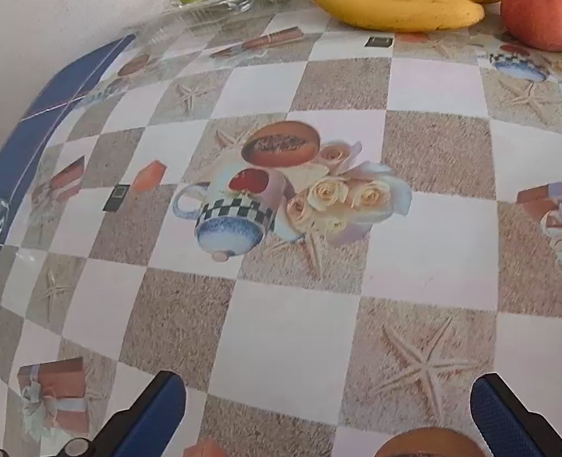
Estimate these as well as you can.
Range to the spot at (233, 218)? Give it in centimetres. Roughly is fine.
~20 cm
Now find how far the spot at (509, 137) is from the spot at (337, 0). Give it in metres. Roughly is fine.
~0.19 m
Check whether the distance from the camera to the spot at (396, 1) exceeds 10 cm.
yes
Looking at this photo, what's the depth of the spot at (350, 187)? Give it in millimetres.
~189 mm
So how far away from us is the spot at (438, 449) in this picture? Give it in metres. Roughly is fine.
~0.11 m
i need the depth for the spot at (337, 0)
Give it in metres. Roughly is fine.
~0.26 m
